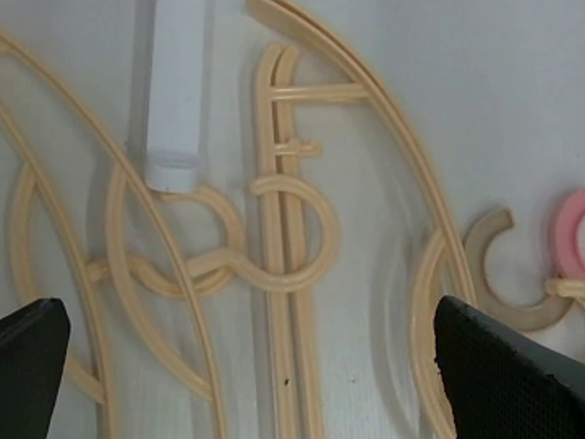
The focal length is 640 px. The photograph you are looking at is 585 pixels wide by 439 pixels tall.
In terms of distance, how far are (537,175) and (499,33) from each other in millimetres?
99

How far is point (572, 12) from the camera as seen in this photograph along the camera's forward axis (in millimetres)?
455

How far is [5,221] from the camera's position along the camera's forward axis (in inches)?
12.80

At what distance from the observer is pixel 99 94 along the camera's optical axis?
352 millimetres

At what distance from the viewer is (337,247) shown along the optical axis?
364 millimetres

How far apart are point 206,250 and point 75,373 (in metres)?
0.095

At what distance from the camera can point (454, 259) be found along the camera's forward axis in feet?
1.244

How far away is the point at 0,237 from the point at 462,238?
0.879 ft

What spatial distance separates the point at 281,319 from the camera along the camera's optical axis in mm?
347

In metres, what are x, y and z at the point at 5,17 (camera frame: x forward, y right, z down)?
(0.347, -0.163, -0.115)

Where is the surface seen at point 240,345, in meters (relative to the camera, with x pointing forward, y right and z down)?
(0.345, -0.029, 0.069)

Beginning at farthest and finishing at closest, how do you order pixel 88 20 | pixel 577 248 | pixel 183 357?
pixel 577 248 → pixel 88 20 → pixel 183 357

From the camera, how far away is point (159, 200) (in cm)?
34.8

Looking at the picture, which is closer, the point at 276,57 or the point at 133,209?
the point at 133,209

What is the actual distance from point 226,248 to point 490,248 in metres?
0.167

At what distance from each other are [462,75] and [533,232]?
0.110m

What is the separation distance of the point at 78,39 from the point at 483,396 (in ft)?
1.031

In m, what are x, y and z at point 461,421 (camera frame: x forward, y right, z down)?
(0.134, 0.035, 0.042)

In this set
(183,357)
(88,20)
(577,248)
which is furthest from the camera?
(577,248)

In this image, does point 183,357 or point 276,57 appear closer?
point 183,357

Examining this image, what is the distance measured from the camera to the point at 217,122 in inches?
14.51

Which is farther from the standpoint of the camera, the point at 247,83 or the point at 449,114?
the point at 449,114

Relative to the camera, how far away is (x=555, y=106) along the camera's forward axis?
1.425ft
